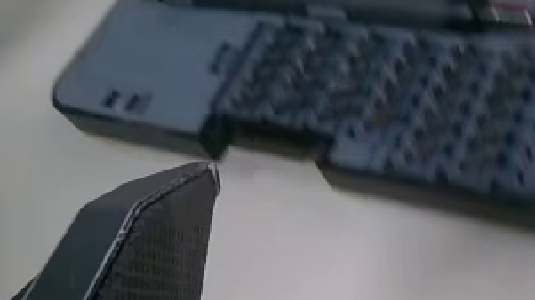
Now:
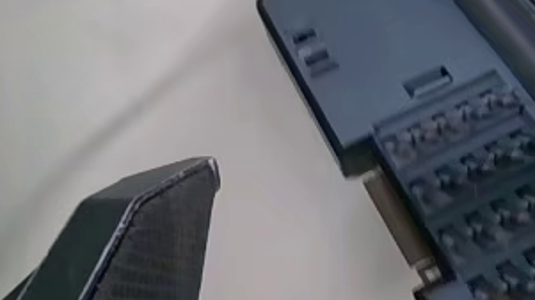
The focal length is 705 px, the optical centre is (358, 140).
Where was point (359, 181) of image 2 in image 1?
[241, 171]
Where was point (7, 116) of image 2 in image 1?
out of view
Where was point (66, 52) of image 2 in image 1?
out of view
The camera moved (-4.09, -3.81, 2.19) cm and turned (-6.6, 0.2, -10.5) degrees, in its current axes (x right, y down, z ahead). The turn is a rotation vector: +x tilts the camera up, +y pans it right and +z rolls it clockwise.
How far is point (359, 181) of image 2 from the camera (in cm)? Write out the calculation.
Match in image 1: (241, 171)
Lens distortion: small
Corrected for the turn = (241, 171) rotated by (6.6, -0.2, 10.5) degrees = (242, 68)
Parallax in x = 242 - 359 = -117 px
Pixels from centre = 242 - 358 = -116 px
Depth = (focal length · move right - pixels from centre · move ahead) / parallax = (705 · (-4.09) - (-116) · 2.19) / (-117) = (-2883.45 - (-254.04)) / (-117) = -2629.41 / (-117) = 22.5 cm
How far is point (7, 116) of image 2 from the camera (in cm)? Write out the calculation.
Match in image 1: out of view, so can't triangulate
Depth ≈ 26.4 cm
